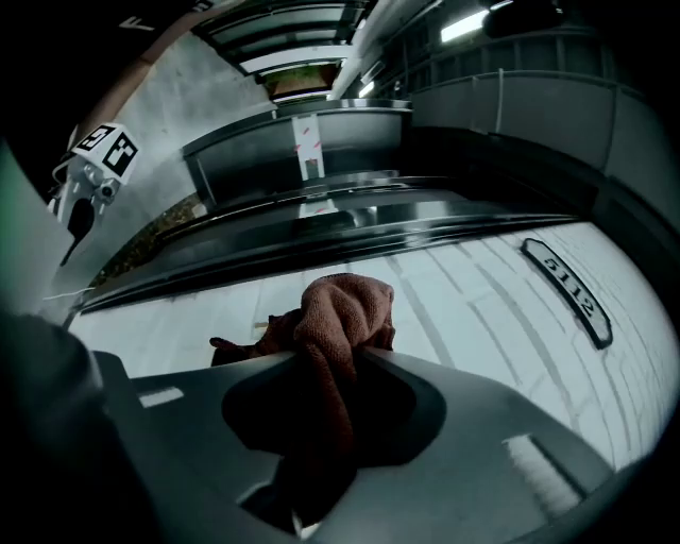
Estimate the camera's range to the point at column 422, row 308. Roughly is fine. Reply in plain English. Depth: 17cm.
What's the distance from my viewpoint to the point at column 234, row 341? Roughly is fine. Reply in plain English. Looks like 16cm.
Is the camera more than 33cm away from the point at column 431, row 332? no
